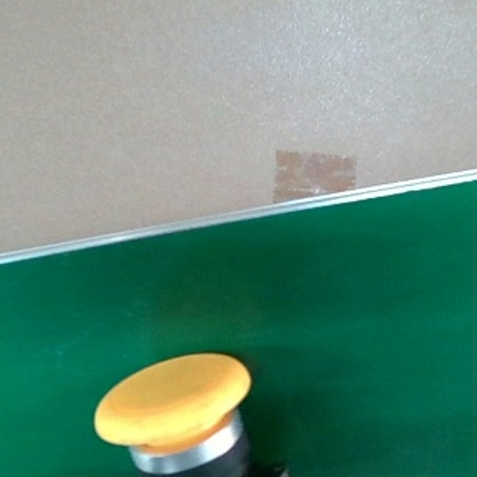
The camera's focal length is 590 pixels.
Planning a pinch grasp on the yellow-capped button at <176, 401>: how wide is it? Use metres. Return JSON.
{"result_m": 0.038}
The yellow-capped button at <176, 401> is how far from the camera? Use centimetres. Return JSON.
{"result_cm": 14.3}
